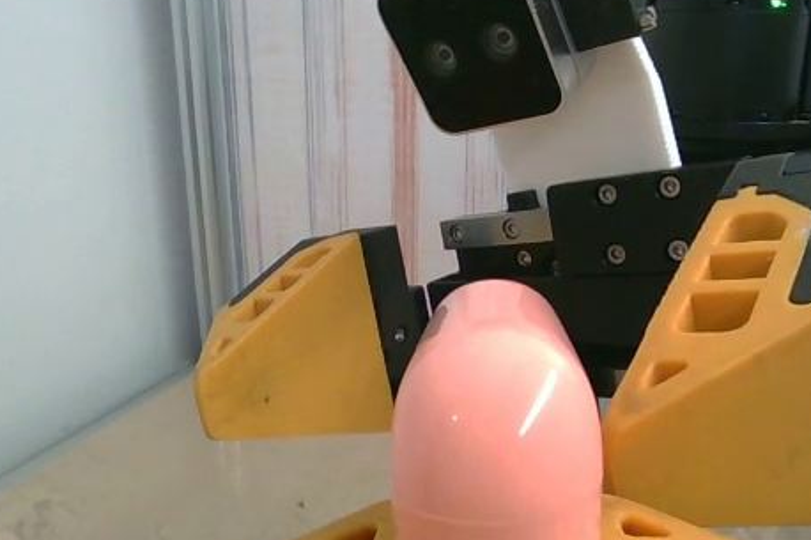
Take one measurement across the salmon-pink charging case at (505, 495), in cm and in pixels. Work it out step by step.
Physical span ≈ 1.9 cm
Opposite edges: (393, 495), (599, 495)
Span in the image = 599 - 393 = 206 px
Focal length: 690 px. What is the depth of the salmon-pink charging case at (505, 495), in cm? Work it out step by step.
Depth = focal length × physical span / span in the image = 690 × 1.9 / 206 = 6.4 cm
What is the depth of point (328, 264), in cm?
18.0
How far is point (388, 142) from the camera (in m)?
0.779
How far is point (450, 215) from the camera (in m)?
0.782
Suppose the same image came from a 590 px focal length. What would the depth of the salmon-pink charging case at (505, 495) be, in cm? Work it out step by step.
Depth = focal length × physical span / span in the image = 590 × 1.9 / 206 = 5.4 cm
